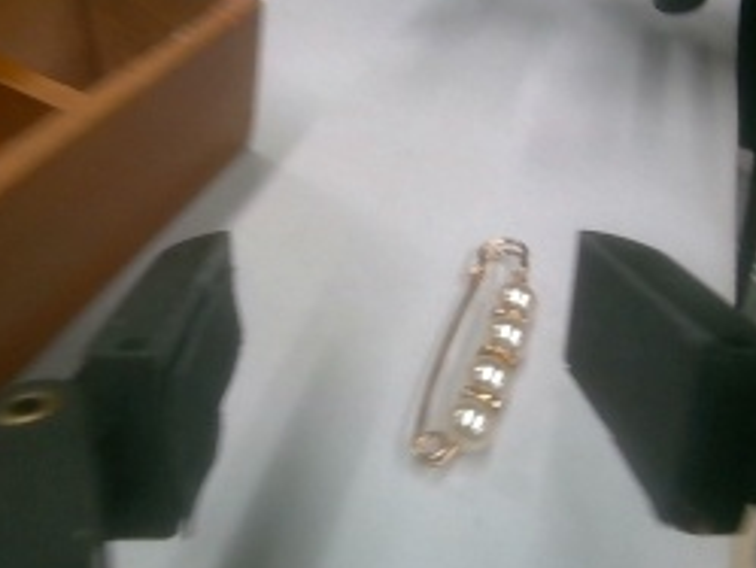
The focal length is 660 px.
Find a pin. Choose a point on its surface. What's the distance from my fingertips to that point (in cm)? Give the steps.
Where the fingertips would meet: pixel (396, 284), depth ≈ 11.4 cm
Pin: pixel (475, 353), depth ≈ 17.4 cm
Forward = object depth − fingertip depth = 17.4 − 11.4 = 6.0 cm
Right of the fingertips ≈ 2.6 cm
Down from the fingertips ≈ 2.2 cm
Distance = √(forward² + right² + down²) = √(6.0² + 2.6² + 2.2²) = 6.9 cm
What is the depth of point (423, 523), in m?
0.140
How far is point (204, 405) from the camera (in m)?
0.080
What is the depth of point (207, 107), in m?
0.175
